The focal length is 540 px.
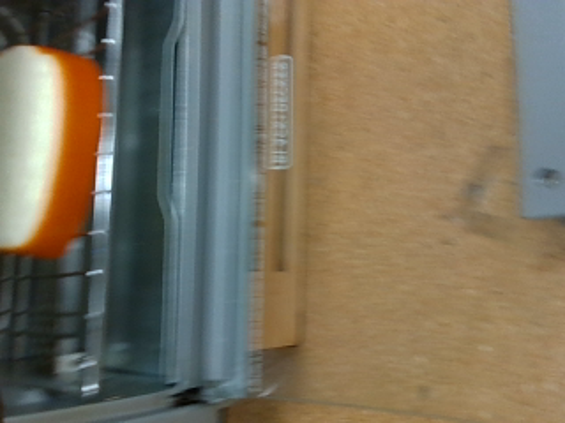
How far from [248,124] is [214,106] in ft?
0.072

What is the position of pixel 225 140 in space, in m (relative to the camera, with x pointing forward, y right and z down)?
(0.288, -0.036, -0.038)

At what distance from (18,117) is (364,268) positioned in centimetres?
19.4

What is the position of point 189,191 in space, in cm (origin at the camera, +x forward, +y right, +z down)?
(28.3, -5.3, -1.0)

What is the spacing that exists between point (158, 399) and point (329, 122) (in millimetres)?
185

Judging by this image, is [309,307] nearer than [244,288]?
No

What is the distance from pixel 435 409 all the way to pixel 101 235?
0.181 meters

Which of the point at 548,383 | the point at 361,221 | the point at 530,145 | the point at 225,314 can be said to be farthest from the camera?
the point at 361,221

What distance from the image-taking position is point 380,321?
29.5 centimetres

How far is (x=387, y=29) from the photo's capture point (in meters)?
0.316

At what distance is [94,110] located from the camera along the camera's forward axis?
0.803ft

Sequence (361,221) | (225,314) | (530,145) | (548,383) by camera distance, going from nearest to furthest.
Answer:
(530,145), (548,383), (225,314), (361,221)

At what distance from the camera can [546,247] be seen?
245 mm

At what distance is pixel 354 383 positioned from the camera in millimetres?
301

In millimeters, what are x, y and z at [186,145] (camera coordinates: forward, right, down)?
(286, -56, -35)

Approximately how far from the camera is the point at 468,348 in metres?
0.262

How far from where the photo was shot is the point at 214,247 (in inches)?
11.05

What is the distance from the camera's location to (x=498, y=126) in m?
0.266

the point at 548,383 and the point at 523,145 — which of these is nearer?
the point at 523,145

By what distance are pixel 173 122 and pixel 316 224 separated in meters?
0.105

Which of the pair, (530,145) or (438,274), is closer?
(530,145)

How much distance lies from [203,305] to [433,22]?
0.197m

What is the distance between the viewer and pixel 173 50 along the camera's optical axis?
29.7 centimetres
